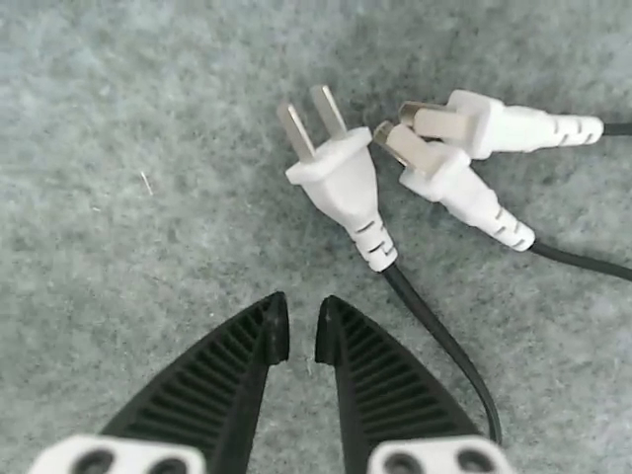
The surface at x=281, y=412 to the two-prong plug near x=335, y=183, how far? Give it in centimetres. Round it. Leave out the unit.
8
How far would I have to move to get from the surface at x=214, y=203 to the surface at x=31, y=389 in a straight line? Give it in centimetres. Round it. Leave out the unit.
9
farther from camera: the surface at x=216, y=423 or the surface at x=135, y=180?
surface at x=135, y=180
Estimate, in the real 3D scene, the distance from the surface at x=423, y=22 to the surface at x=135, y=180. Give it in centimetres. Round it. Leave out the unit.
9
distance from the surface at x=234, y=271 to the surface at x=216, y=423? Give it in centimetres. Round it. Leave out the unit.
6
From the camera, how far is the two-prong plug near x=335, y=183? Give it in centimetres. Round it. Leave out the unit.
11
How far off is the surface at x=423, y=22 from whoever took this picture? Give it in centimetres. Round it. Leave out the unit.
12
